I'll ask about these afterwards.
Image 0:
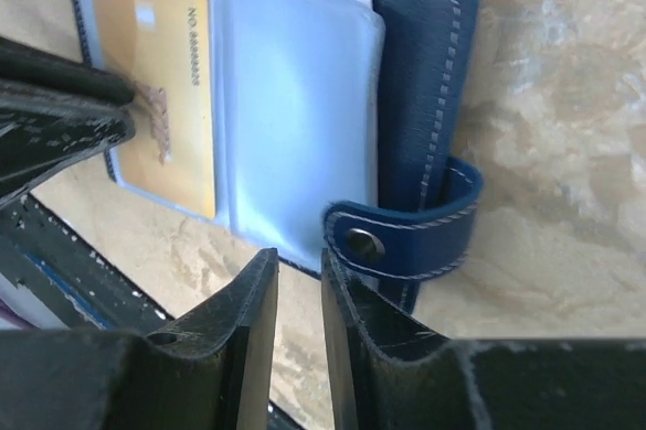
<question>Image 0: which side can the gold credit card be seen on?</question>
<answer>Left.</answer>
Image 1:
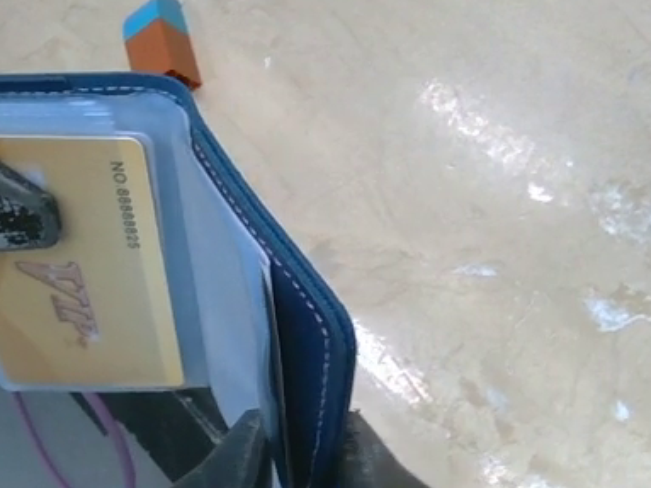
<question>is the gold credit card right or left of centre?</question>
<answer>Left.</answer>
